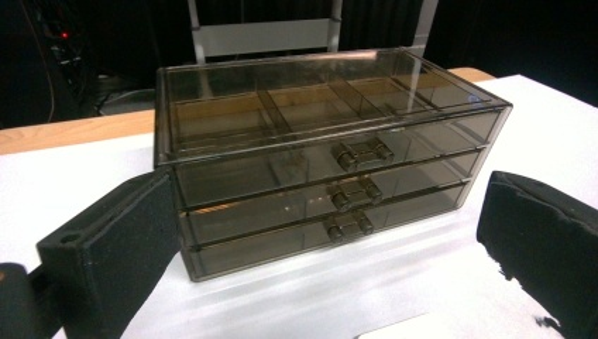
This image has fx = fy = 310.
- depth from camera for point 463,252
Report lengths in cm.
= 24.1
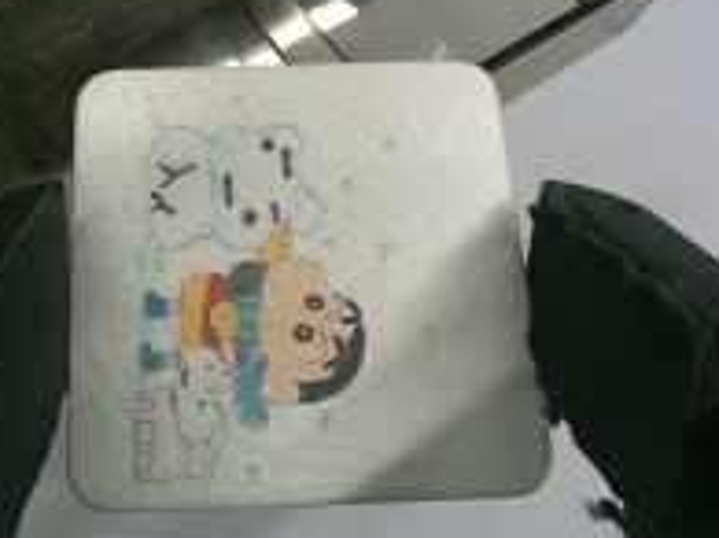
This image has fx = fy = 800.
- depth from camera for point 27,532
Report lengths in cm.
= 18.5
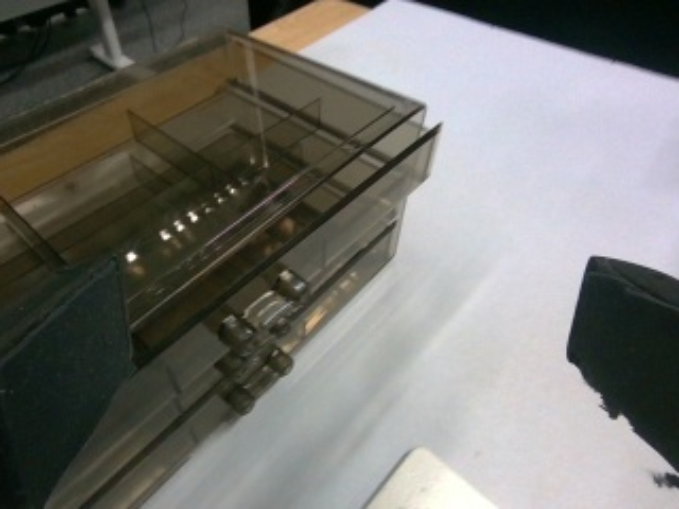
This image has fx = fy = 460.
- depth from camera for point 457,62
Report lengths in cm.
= 45.5
